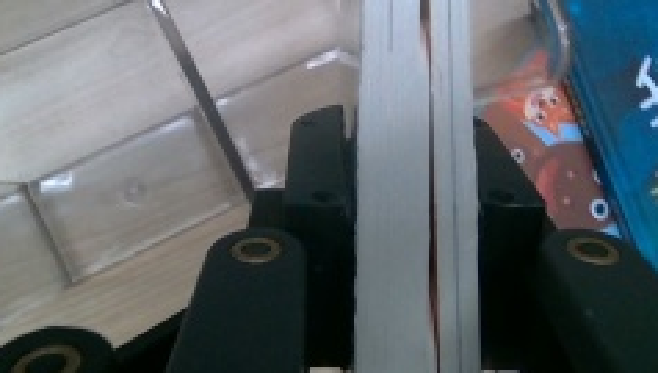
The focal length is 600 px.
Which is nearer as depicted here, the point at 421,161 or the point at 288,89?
the point at 421,161

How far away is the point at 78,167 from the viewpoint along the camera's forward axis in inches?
9.96

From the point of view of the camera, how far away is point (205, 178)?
261 millimetres

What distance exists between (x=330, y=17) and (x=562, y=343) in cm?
21.9

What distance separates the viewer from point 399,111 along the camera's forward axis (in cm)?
7.9

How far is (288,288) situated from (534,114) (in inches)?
8.75

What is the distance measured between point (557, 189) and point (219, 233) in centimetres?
15.0

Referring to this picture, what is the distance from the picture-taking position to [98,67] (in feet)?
0.831

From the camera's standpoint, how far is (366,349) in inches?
2.97

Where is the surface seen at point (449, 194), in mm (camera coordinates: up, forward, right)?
(-1, 79, 16)

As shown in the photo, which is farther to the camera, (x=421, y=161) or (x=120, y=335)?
(x=120, y=335)

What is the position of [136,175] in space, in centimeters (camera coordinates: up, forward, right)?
(0.5, 25.6, -8.2)

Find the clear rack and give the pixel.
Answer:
(15, 134)

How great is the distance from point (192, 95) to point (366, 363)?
8.07 inches

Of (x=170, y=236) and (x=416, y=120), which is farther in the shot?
(x=170, y=236)

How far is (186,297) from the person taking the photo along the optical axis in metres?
0.262

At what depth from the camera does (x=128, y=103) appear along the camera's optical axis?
0.838ft

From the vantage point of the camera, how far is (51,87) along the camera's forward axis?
0.821ft
